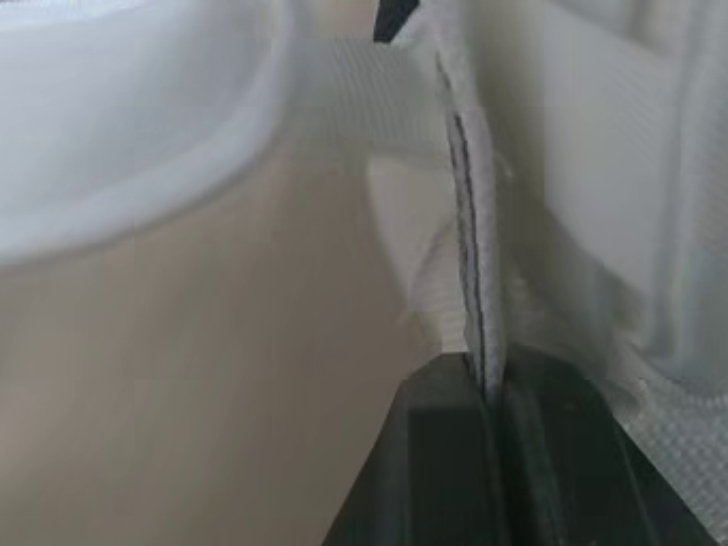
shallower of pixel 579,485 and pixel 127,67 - pixel 579,485
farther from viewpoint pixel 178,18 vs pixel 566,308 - pixel 178,18
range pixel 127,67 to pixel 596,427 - 0.070 m
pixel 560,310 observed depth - 0.082 m
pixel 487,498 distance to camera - 0.064 m
